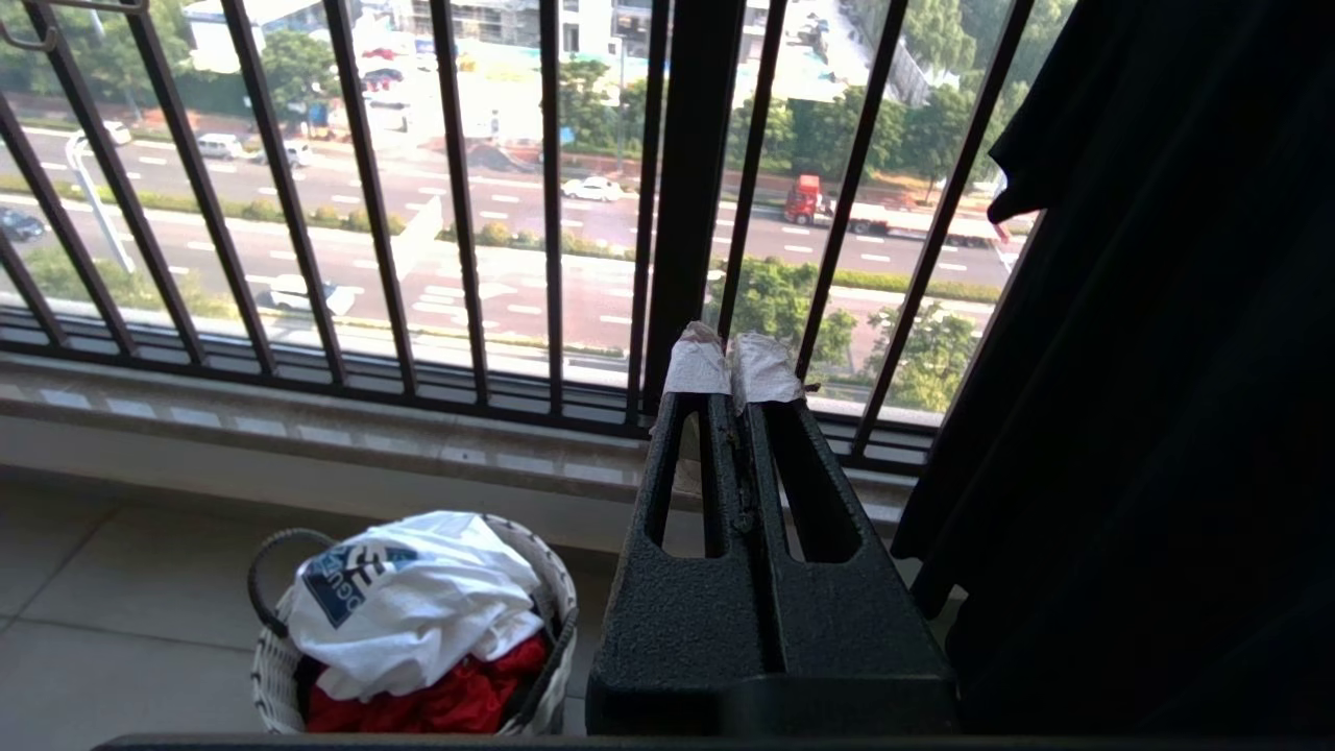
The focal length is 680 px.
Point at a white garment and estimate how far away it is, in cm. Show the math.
Pixel: (410, 598)
Edges: (381, 525), (441, 676)
Size in pixels = sqrt((441 - 381)^2 + (676 - 525)^2) = 162 px
Physical size ≈ 19.9 cm
Distance = focal length * physical size / size in pixels = 680 * 19.9 / 162 = 83.5 cm
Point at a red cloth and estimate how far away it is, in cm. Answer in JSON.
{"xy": [461, 705], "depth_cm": 75.4}
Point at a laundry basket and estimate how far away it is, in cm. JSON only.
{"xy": [535, 721], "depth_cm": 79.2}
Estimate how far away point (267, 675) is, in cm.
80.7
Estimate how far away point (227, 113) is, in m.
0.905
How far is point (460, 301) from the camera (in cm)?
108.3
